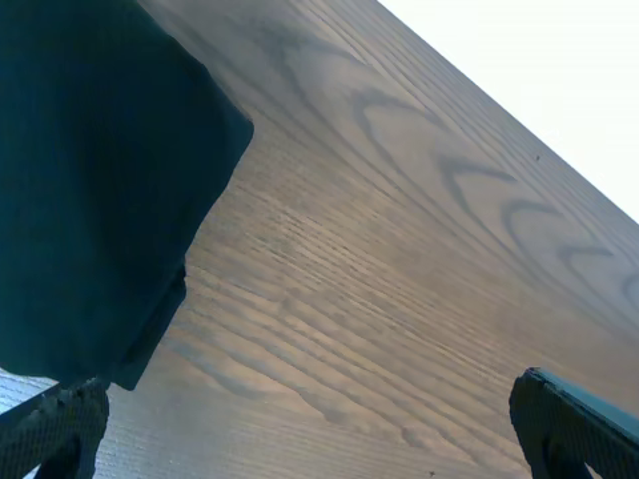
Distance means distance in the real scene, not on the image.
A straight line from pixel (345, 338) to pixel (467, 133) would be 24.2 cm long.
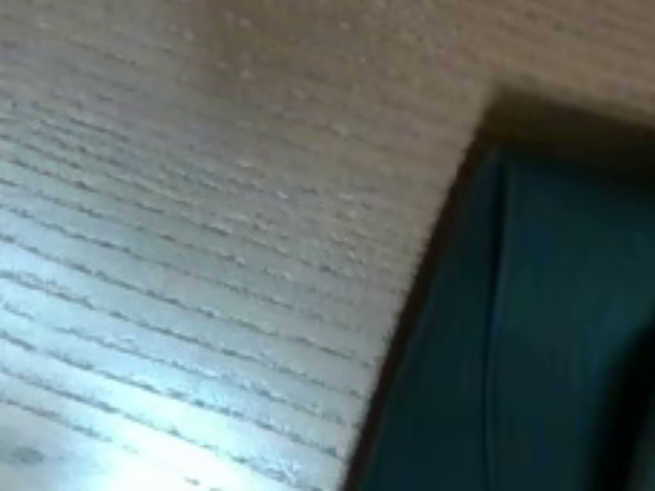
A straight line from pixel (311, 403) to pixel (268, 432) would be 1.2 cm long.
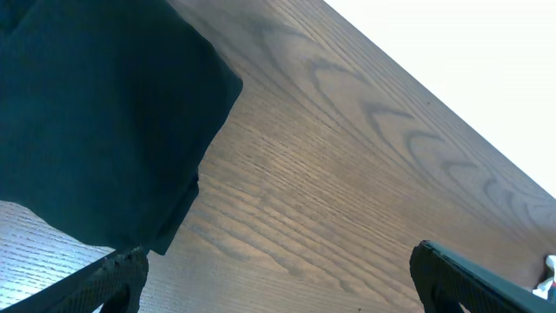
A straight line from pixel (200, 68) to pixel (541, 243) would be 85.0 cm long.
